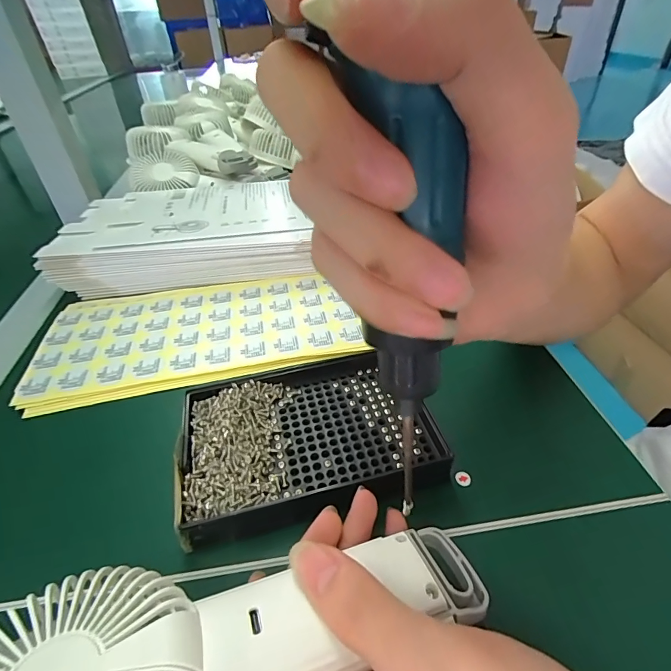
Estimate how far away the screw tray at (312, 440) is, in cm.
23.4
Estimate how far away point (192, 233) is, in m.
0.408
